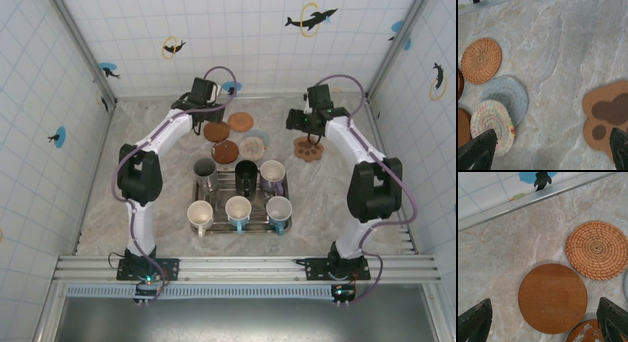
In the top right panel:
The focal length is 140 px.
Which of pixel (552,110) and the paw-shaped coaster near (619,113) is at the front, depth-wise? The paw-shaped coaster near (619,113).
What's the distance from my viewpoint to pixel (538,41) in inches? Don't use digits. Eleven inches.
How long would a straight line from pixel (552,110) to the paw-shaped coaster near (619,113) be in inches? Don't use digits. Four inches.
Which one is closer up, pixel (544,48) or pixel (476,23)? Pixel (544,48).
Of the two, pixel (545,11) and pixel (626,19), which is closest to the camera? Pixel (626,19).
What is the depth value of pixel (498,143) in inches? Don't use digits. Ten inches.
Length of the straight line joining pixel (545,11) and pixel (544,48) in inches? Don't use digits. Three inches.
